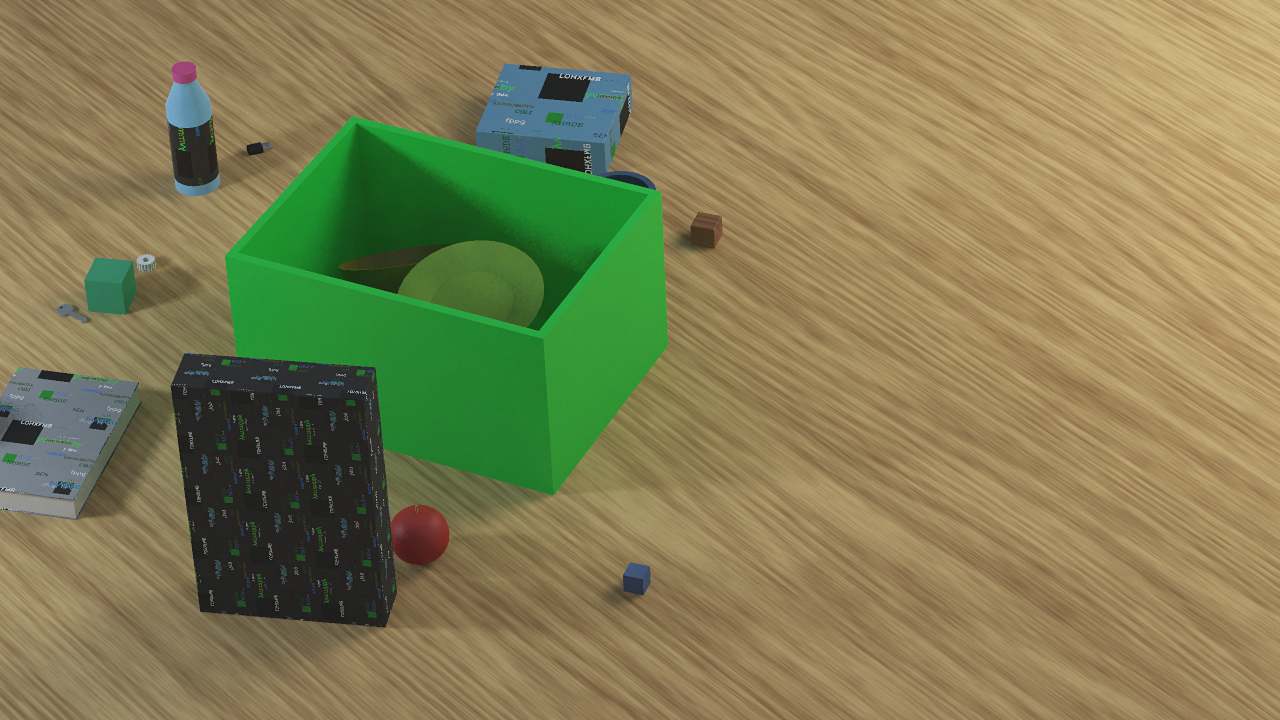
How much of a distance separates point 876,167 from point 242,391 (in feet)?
3.652

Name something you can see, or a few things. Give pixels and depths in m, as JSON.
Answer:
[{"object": "gear", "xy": [146, 263], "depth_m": 5.320}, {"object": "bottle", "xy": [191, 133], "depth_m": 5.389}]

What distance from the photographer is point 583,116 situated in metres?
5.462

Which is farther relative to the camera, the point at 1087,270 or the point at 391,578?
the point at 1087,270

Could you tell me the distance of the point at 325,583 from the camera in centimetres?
476.3

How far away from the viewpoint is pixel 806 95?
219.23 inches

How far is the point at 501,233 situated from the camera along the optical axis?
516.7 centimetres

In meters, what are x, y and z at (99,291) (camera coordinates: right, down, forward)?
(-0.640, -0.081, 5.243)

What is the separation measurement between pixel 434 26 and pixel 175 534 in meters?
1.046

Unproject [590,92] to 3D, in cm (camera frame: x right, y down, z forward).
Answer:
(-6.1, -33.2, 550.4)

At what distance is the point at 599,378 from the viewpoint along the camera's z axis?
4998 mm

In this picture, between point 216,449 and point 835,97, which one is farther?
point 835,97

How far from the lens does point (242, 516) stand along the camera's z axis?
472.5 centimetres

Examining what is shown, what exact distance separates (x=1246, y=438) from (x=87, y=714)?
1333mm

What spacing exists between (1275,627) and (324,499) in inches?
40.26

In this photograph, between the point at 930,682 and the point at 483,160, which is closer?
the point at 930,682

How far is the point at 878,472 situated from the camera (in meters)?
4.966

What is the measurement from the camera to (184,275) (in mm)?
5315
